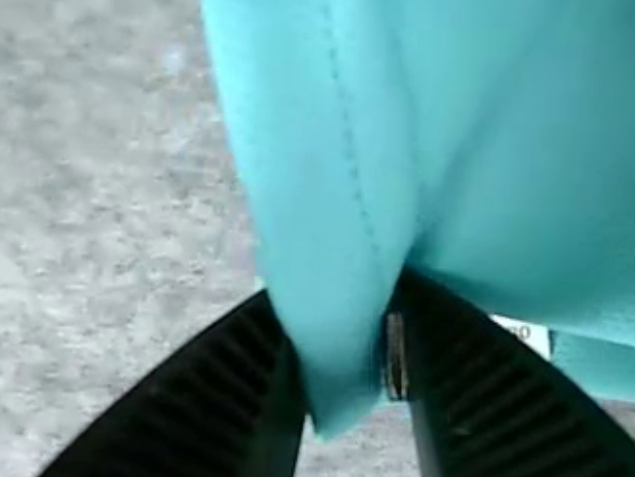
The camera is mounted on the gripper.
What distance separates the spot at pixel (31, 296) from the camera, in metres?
0.153 m

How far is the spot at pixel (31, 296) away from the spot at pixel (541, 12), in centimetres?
9.7 cm

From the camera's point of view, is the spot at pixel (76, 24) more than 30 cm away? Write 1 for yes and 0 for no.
0

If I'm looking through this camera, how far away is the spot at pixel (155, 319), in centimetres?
15.5 cm

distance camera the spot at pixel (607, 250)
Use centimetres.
12.3 cm

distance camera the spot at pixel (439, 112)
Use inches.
4.4 in

